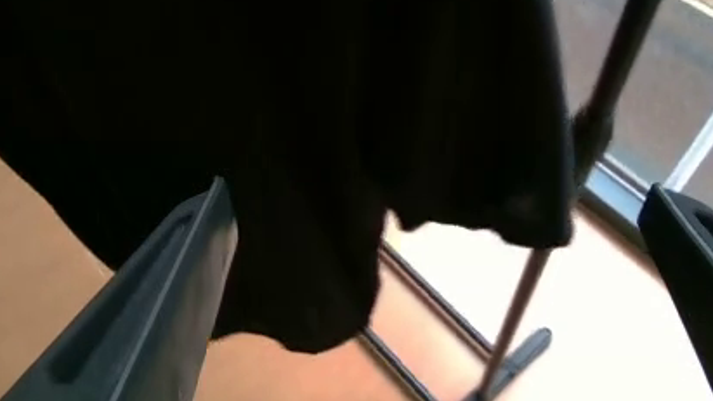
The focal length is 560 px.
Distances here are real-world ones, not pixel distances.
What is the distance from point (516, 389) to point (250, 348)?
534mm

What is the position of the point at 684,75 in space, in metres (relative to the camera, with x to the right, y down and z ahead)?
(0.613, -0.234, 1.014)

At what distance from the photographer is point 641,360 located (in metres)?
1.047

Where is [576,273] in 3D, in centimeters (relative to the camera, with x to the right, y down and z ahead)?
(47.1, 15.6, 115.7)

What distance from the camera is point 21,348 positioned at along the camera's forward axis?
1175 millimetres

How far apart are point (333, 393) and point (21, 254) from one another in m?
0.773

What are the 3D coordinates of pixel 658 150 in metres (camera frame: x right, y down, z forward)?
(0.653, -0.109, 1.170)

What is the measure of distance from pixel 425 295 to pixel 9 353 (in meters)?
0.858

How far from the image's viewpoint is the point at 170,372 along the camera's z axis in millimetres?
96

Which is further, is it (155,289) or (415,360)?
(415,360)

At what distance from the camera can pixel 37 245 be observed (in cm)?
130.0

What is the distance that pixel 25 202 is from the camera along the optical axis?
136.5cm

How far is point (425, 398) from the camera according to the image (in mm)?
1036

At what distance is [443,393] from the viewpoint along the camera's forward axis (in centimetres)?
105.4

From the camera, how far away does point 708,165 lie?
1.097 metres

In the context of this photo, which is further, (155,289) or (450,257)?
(450,257)

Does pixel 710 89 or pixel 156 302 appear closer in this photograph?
pixel 156 302

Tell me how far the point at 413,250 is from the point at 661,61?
61.2 centimetres

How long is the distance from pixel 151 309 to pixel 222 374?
1101 mm

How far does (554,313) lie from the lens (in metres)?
1.115

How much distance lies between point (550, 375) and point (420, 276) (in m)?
0.322
